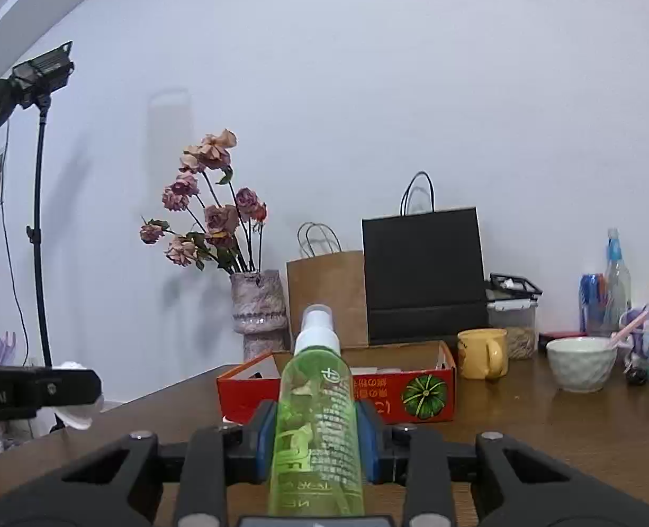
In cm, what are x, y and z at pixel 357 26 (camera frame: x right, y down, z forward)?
(9.6, -69.2, 98.9)

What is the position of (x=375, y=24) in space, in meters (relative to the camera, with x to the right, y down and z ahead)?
(0.145, -0.689, 0.972)

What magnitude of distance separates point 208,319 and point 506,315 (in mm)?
808

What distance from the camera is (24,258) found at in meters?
1.483

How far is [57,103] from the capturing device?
1432 millimetres

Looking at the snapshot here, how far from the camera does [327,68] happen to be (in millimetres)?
1012

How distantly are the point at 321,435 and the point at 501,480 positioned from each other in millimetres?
64

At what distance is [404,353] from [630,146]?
31.39 inches

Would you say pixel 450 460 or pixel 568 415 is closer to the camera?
pixel 450 460

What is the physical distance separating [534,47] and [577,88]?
0.511 feet

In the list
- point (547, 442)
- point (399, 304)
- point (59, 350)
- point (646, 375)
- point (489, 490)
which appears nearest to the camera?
point (489, 490)

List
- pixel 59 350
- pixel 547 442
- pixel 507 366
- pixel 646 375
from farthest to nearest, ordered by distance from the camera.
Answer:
pixel 59 350 > pixel 507 366 > pixel 646 375 > pixel 547 442

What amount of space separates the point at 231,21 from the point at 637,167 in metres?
1.280

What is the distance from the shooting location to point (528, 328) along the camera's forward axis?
746 millimetres

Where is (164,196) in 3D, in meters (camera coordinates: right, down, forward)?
(-0.404, -0.180, 0.942)

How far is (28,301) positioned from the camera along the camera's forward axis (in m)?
1.461

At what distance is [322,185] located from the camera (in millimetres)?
1009

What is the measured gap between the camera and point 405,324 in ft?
2.685

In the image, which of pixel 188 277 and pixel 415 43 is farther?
pixel 188 277

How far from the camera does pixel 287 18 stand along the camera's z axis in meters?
1.059

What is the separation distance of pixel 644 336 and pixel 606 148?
0.522m

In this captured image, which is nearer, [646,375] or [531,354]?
[646,375]

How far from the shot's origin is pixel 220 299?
3.614ft
